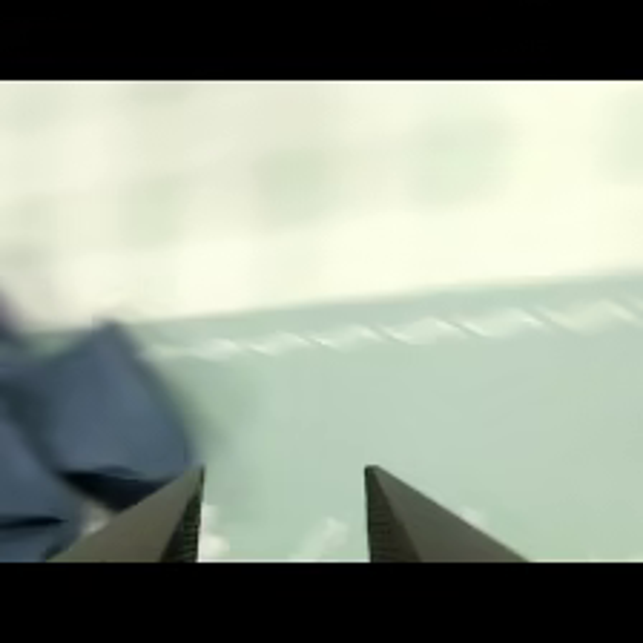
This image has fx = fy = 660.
Q: Which one is closer to the lens, the spot at (188, 432) or the spot at (635, 331), in this image? Answer in JSON.
A: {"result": "spot at (635, 331)"}
Q: how far is it the spot at (635, 331) to the spot at (320, 532)
Answer in centimetres. Answer in JSON.
A: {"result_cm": 17.6}
Q: What's the front-to-back distance from the spot at (627, 305) to the spot at (320, 268), relative to the camera? Answer in centimetres. Answer in JSON.
A: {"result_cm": 5.2}
